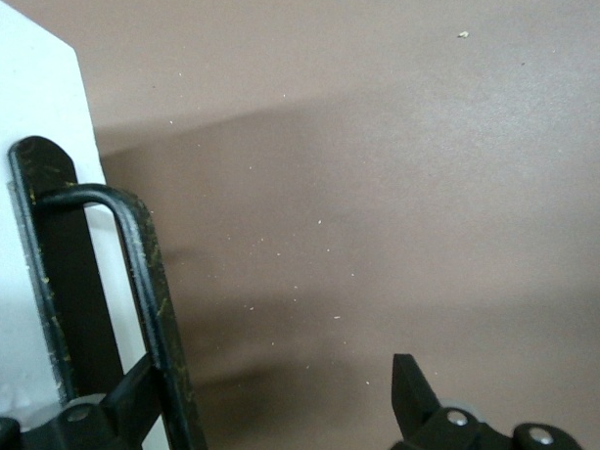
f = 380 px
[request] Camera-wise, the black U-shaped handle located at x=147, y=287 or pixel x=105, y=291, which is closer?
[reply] the black U-shaped handle located at x=147, y=287
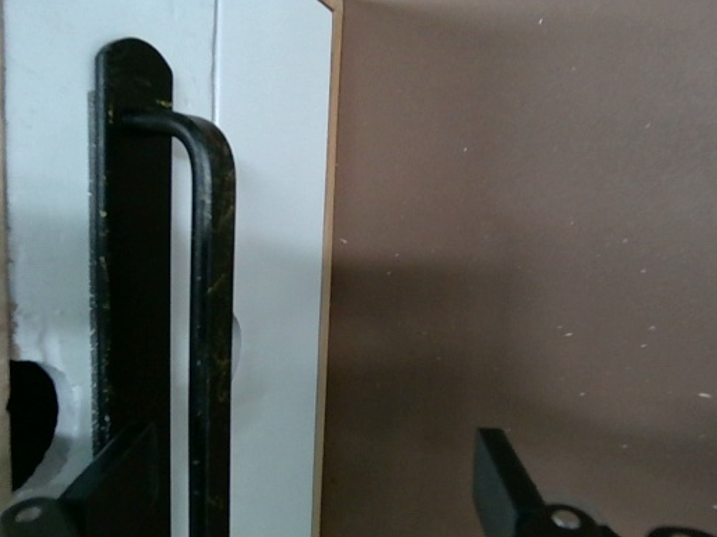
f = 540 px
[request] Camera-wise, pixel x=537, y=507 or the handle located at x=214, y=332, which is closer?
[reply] pixel x=537, y=507
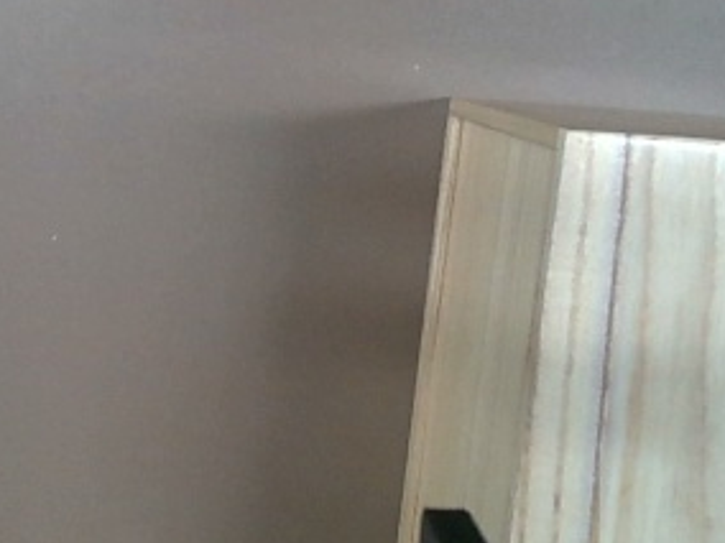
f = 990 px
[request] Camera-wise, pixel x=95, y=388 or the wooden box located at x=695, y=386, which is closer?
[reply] the wooden box located at x=695, y=386
